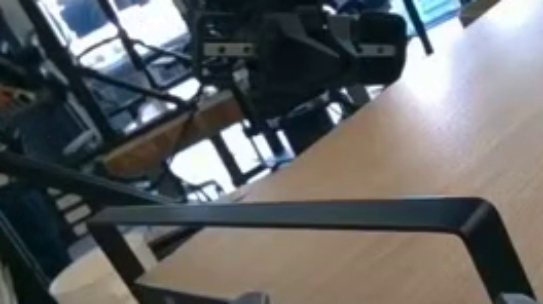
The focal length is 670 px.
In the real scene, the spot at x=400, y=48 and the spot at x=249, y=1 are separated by 13.8 centimetres, point to point.
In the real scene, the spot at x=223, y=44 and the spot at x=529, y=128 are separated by 36.0 centimetres, point to point.
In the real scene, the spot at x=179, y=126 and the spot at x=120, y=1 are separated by 178.9 centimetres, point to point.
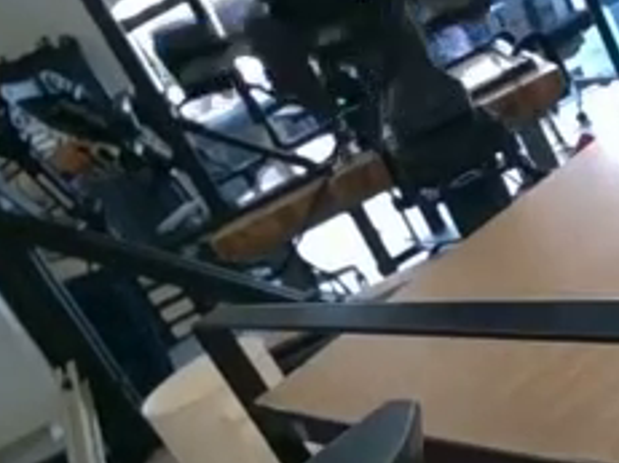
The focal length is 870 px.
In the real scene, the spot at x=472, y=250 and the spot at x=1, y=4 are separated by 396.0 centimetres, point to point.
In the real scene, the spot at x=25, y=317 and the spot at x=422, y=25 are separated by 42.1 centimetres, point to point.
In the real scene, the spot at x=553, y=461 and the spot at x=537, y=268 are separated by 10.6 centimetres, point to point.
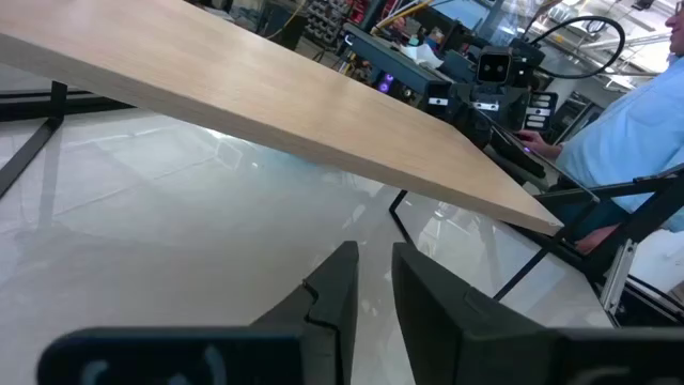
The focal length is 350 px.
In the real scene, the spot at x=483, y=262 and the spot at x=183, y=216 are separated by 38.2 centimetres, point to point.
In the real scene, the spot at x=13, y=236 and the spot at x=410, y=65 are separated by 117.0 centimetres, point to point.
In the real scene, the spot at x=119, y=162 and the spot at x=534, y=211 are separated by 37.1 centimetres, point to point.
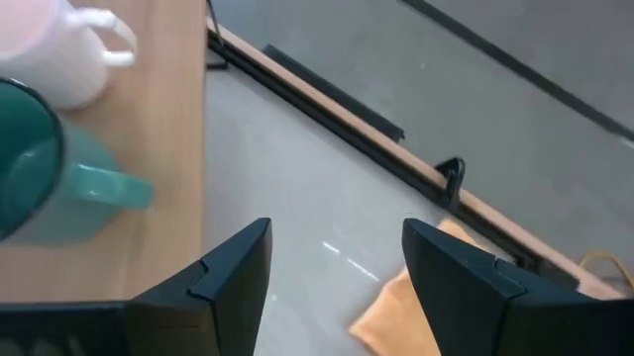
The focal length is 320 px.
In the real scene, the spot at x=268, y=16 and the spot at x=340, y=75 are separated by 44.8 centimetres, point to point.
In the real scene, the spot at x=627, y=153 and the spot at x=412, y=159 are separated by 175.8 centimetres, point to point.
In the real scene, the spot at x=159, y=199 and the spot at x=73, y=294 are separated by 10.2 centimetres, point to point.
